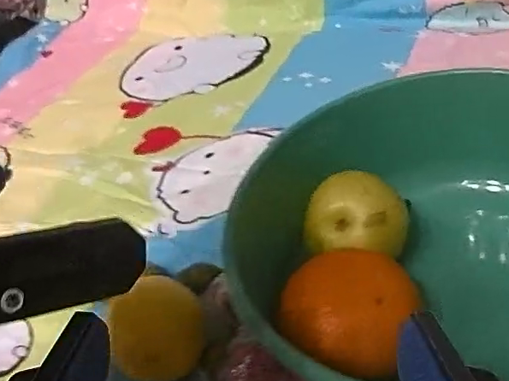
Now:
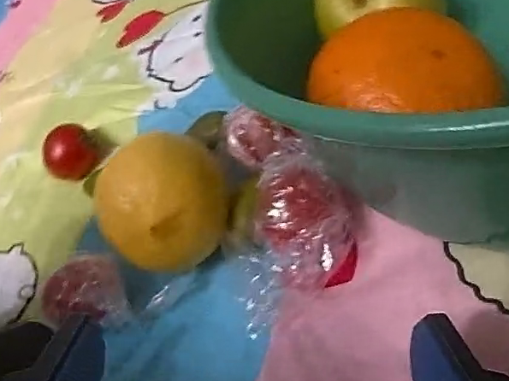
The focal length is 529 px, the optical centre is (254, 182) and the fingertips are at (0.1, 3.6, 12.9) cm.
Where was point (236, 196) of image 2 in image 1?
[210, 344]
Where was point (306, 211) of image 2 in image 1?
[258, 376]
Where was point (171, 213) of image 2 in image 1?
[157, 352]
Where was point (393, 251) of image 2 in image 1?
out of view
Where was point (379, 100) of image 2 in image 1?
[327, 325]
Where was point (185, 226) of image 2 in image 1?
[166, 360]
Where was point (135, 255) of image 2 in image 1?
[126, 367]
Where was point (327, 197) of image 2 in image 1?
[276, 369]
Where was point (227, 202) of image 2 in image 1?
[203, 347]
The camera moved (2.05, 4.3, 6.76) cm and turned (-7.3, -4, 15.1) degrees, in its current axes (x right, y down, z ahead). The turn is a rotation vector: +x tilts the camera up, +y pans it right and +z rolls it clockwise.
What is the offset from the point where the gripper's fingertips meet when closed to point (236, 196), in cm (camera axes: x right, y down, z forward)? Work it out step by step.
Same point in image 1: (210, 344)
Lens distortion: too large to triangulate
Estimated depth ≈ 19.6 cm
Right of the camera = (x - centre x) × depth / focal length = (236 - 254) × 19.6 / 529 = -0.7 cm
Down from the camera = (y - centre y) × depth / focal length = (196 - 182) × 19.6 / 529 = 0.5 cm
Offset = (right, down, depth) - fingertips = (-0.7, 0.5, 19.6) - (0.1, 3.6, 12.9) = (-0.8, -3.1, 6.7) cm
Between the fingers? no
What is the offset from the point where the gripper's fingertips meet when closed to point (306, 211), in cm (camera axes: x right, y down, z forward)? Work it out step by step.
Same point in image 1: (258, 376)
Lens distortion: too large to triangulate
Estimated depth ≈ 16.8 cm
Right of the camera = (x - centre x) × depth / focal length = (306 - 254) × 16.8 / 529 = 1.7 cm
Down from the camera = (y - centre y) × depth / focal length = (211 - 182) × 16.8 / 529 = 0.9 cm
Offset = (right, down, depth) - fingertips = (1.7, 0.9, 16.8) - (0.1, 3.6, 12.9) = (1.6, -2.7, 3.9) cm
Between the fingers? no
